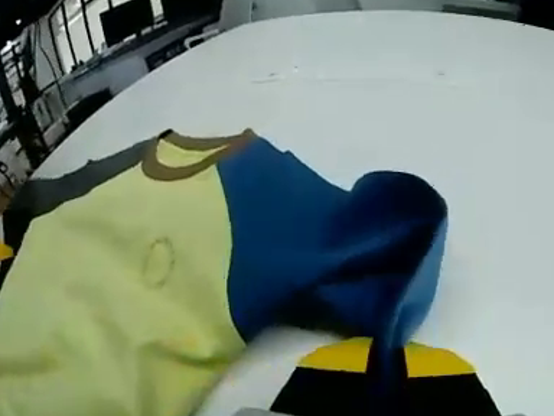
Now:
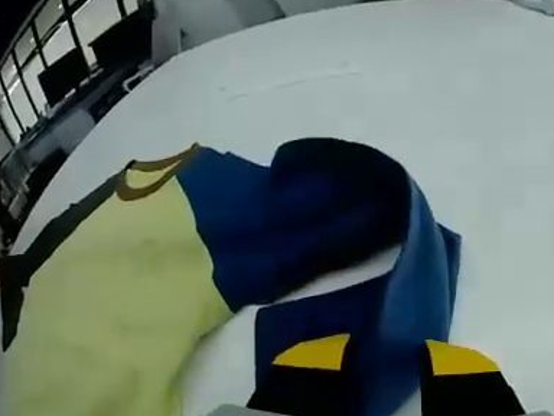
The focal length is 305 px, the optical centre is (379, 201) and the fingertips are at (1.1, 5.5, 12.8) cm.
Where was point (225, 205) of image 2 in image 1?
[269, 214]
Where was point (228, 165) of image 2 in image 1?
[285, 168]
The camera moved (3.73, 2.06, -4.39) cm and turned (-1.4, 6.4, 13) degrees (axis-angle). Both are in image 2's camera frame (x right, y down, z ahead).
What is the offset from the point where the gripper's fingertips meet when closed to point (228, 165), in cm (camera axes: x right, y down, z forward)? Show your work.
In image 1: (285, 168)
Lens distortion: too large to triangulate
Depth ~ 25.2 cm
Right of the camera ~ -13.8 cm
Down from the camera ~ -3.3 cm
From the fingertips = (right, down, depth) - fingertips = (-13.8, -3.3, 25.2) - (1.1, 5.5, 12.8) = (-14.9, -8.8, 12.4) cm
Would closing now pinch that exact spot? no
